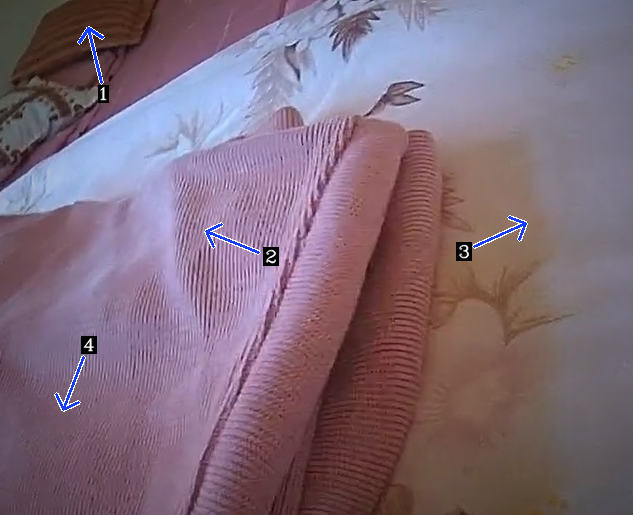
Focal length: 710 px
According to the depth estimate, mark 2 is 17 centimetres from the camera.
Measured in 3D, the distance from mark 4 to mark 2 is 6 centimetres.
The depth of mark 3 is 17 centimetres.
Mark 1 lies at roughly 163 centimetres from the camera.
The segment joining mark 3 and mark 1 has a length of 168 centimetres.
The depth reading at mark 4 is 16 centimetres.
